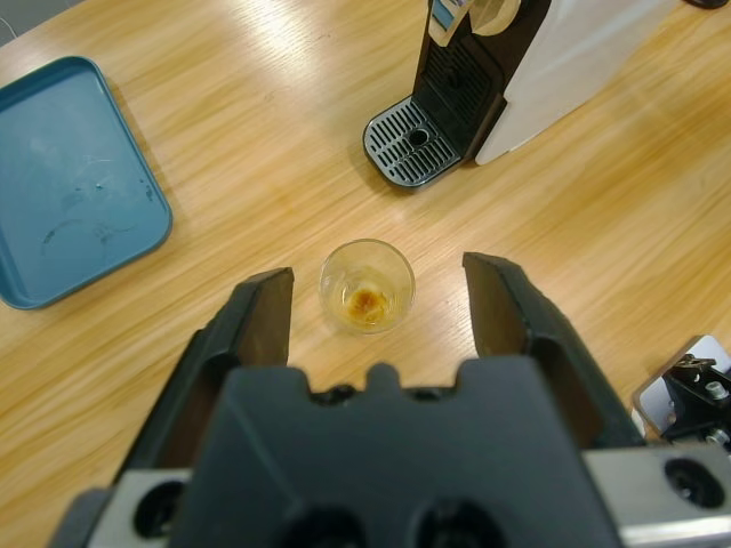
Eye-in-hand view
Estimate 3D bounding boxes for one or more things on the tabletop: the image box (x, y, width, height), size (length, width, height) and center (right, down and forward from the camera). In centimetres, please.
1. clear glass cup: [320, 240, 96, 93]; [9.0, 7.4, 5.7]; [-0.4, 0.9, 30.3] cm

